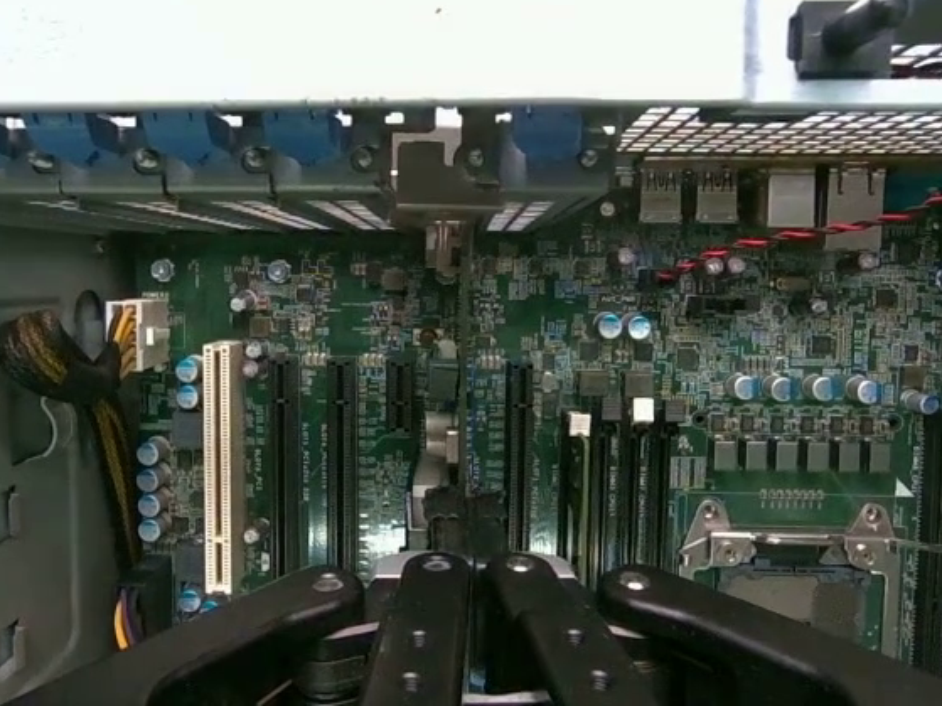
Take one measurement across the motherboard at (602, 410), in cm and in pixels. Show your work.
True size ≈ 27.6 cm
Opposite edges: (141, 384), (934, 429)
Apparent size = √((934 − 141)² + (429 − 384)²) = 794 px
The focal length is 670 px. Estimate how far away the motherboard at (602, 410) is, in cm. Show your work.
Distance = focal length × true size ÷ apparent size = 670 × 27.6 ÷ 794 = 23.3 cm
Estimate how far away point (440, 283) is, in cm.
23.0
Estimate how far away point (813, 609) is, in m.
0.23
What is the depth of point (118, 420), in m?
0.22
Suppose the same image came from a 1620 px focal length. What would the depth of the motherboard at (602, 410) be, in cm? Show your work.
Distance = focal length × true size ÷ apparent size = 1620 × 27.6 ÷ 794 = 56.3 cm
